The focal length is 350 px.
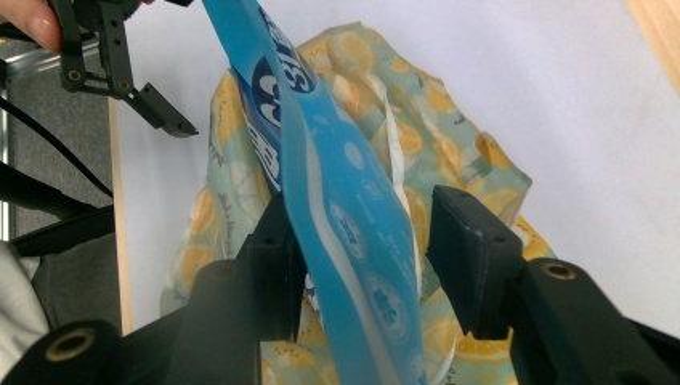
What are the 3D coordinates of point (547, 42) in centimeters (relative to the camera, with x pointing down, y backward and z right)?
(-13.8, -31.8, 19.2)

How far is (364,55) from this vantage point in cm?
25.8

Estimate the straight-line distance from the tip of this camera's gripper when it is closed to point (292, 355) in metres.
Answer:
0.11

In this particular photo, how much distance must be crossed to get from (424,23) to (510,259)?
0.32 m

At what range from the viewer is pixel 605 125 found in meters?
0.29

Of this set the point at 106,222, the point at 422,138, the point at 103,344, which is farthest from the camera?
the point at 106,222

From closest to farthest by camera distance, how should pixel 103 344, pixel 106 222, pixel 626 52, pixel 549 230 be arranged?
pixel 103 344 → pixel 549 230 → pixel 626 52 → pixel 106 222

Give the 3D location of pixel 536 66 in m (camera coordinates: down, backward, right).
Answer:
(-0.114, -0.314, 0.179)

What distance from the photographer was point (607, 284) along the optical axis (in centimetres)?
26.7

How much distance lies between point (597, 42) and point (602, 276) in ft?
0.68

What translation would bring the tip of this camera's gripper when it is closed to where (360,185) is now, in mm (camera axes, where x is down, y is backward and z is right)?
(-9, -6, -2)

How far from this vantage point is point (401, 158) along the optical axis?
0.668 feet

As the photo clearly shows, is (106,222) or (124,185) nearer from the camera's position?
(124,185)

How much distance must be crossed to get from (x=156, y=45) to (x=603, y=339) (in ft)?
1.42

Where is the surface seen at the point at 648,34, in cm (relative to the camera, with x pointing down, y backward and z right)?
(-14.1, -31.0, 27.6)

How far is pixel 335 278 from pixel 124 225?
31.7 centimetres

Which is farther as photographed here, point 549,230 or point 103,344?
point 549,230

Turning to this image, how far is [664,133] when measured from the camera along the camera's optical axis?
288 millimetres

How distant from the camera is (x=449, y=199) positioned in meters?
0.09

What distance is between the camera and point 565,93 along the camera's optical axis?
30.5 cm

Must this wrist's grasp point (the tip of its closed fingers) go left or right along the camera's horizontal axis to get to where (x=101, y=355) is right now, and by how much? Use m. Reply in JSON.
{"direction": "left", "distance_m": 0.044}

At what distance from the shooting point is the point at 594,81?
12.00 inches

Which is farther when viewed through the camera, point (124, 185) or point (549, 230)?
point (124, 185)

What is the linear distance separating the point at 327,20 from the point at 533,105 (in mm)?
212

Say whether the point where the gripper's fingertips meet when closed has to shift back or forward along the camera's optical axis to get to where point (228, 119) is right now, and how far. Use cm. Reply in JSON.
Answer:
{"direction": "forward", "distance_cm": 7.9}

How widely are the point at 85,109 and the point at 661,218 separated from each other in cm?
142.6

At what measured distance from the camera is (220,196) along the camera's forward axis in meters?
0.19
